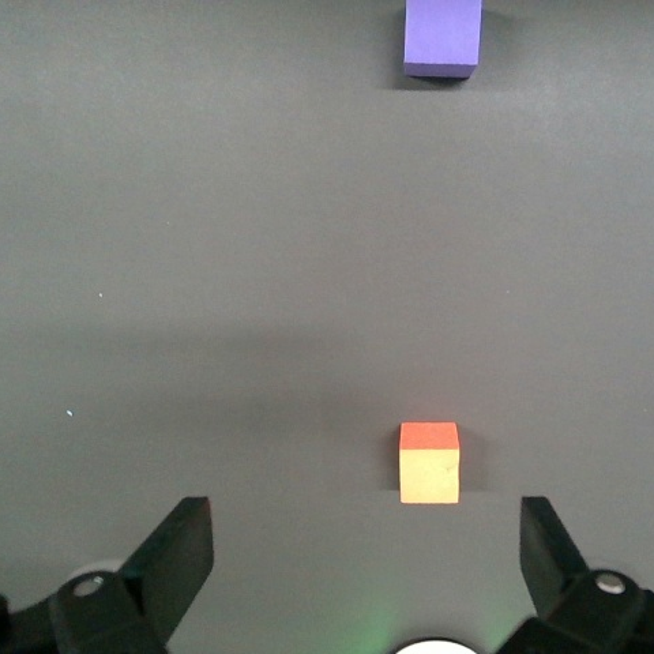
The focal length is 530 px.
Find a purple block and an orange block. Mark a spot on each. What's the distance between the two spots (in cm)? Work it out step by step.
Purple block: at (443, 27), depth ≈ 42.3 cm
Orange block: at (428, 443), depth ≈ 53.9 cm
Difference in the image plane ≈ 36.1 cm
Depth difference = 53.9 - 42.3 = 11.6 cm
Straight-line distance = sqrt(difference in the image plane^2 + depth difference^2) = sqrt(36.1^2 + 11.6^2) = 37.9 cm
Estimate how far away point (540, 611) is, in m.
0.132
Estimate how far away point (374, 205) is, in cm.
52.0
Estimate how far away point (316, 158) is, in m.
0.511
